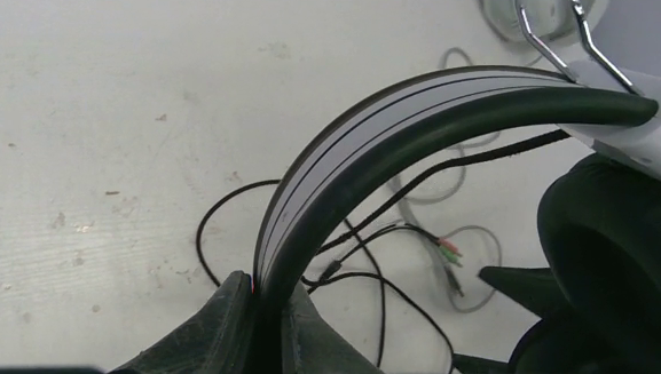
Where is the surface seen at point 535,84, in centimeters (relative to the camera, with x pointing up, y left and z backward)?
(2.3, -4.6, -11.8)

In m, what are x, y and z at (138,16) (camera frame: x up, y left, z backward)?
(0.176, 0.199, -0.510)

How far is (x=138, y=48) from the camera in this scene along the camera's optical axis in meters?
0.502

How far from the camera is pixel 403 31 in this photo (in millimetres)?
658

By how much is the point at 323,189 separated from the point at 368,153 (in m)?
0.012

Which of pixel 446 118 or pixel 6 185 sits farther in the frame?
pixel 6 185

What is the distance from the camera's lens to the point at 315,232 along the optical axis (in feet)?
0.352

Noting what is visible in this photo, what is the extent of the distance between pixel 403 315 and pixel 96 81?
41.6cm

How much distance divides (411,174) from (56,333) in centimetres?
42.5

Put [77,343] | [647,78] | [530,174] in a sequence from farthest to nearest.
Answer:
1. [530,174]
2. [77,343]
3. [647,78]

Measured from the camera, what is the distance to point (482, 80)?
12.1cm

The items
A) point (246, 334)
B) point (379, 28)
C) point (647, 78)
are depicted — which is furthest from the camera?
point (379, 28)

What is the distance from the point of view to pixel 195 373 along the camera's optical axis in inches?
2.79

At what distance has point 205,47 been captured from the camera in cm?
53.6

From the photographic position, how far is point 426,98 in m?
0.117

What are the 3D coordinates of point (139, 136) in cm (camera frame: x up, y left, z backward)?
(5.0, 19.1, -48.5)

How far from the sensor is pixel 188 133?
508 mm

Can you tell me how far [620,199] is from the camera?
0.480ft

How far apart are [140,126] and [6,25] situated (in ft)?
0.497

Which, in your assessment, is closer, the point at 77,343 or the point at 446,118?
the point at 446,118

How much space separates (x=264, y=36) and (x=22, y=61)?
250 millimetres

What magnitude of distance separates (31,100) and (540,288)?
1.596ft

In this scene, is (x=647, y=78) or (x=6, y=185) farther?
(x=6, y=185)
